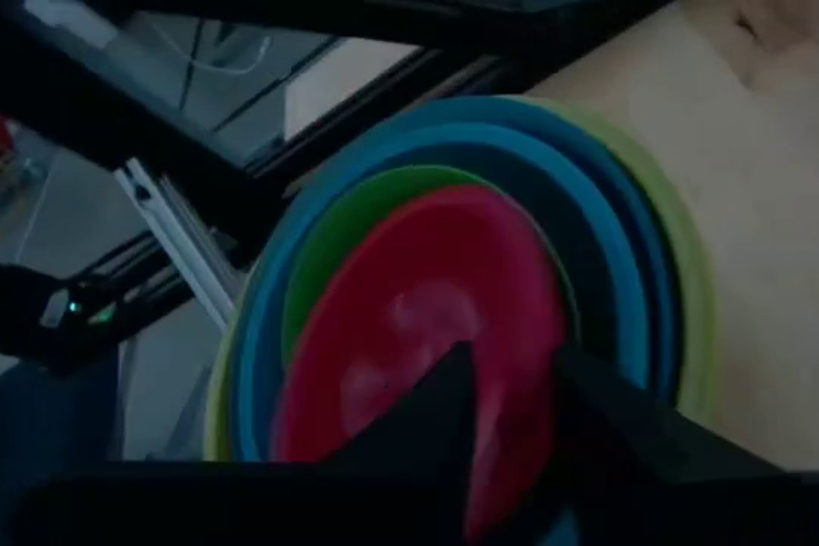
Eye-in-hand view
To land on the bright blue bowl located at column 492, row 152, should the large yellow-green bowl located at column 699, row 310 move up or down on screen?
Up
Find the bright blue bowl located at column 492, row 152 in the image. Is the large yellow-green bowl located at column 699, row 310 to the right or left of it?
Right
